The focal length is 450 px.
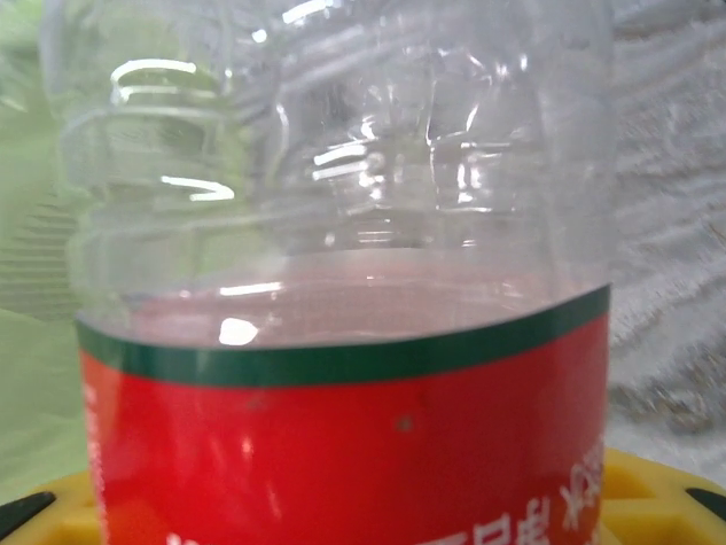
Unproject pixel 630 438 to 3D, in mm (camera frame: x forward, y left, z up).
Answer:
(245, -148, -92)

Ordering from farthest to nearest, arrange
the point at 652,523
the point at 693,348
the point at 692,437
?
the point at 693,348 > the point at 692,437 > the point at 652,523

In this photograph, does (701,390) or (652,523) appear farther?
(701,390)

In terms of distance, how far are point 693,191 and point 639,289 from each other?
9.3 centimetres

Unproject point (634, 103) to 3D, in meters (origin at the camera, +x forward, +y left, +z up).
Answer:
(0.393, -0.241, 0.150)

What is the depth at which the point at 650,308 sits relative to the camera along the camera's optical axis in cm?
28.2

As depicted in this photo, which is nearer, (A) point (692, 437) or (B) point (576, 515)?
(B) point (576, 515)

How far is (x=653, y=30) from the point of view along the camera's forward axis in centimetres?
44.1

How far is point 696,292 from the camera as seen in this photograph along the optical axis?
0.275 m

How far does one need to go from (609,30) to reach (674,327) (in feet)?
1.172

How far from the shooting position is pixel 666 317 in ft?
0.900

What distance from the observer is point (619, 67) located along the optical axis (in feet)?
1.410

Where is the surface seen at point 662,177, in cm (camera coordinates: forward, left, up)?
(33.6, -22.7, 7.2)

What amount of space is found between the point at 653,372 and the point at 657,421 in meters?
0.029

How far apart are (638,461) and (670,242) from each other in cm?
29.0

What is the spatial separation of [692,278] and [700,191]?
77 millimetres

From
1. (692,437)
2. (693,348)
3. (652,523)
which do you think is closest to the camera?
(652,523)

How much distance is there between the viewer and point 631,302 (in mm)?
290

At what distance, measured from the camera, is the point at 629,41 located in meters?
0.446

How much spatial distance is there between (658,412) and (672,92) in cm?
28.8

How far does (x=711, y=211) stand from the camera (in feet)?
0.994

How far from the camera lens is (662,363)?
26.0 cm
